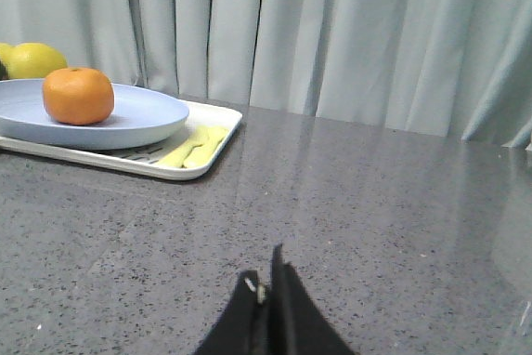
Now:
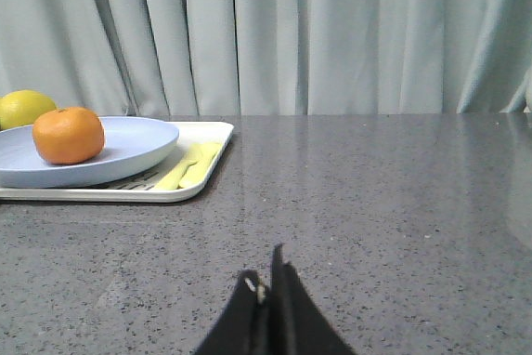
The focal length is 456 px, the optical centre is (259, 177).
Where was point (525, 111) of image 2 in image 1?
[528, 148]
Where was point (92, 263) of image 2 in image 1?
[89, 228]
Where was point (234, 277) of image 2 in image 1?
[230, 265]
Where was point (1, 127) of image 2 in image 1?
[9, 76]
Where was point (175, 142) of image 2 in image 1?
[183, 121]
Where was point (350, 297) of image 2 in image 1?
[343, 303]
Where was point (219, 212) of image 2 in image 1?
[220, 198]
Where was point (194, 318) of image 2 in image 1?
[187, 298]
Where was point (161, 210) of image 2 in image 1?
[162, 186]
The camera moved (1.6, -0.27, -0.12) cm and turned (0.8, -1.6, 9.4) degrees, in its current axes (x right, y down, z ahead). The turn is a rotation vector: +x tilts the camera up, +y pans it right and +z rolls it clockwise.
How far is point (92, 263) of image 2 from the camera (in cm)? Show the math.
Match in image 1: (89, 228)
Lens distortion: small
Without the rotation = (89, 228) rotated by (-0.8, 1.6, -9.4) degrees = (114, 260)
Shift in x = 114 - 92 = 22 px
Pixels from centre = 114 - 259 = -145 px
Depth = (focal length * move right - pixels from centre * move ahead) / shift = (456 * 1.6 - (-145) * (-0.12)) / 22 = (729.6 - 17.4) / 22 = 712.2 / 22 = 32.4 cm
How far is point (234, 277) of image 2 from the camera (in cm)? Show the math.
Match in image 1: (230, 265)
Lens distortion: small
Without the rotation = (230, 265) rotated by (-0.8, 1.6, -9.4) degrees = (258, 274)
Shift in x = 258 - 234 = 24 px
Pixels from centre = 258 - 259 = -1 px
Depth = (focal length * move right - pixels from centre * move ahead) / shift = (456 * 1.6 - (-1) * (-0.12)) / 24 = (729.6 - 0.12) / 24 = 729.48 / 24 = 30.4 cm
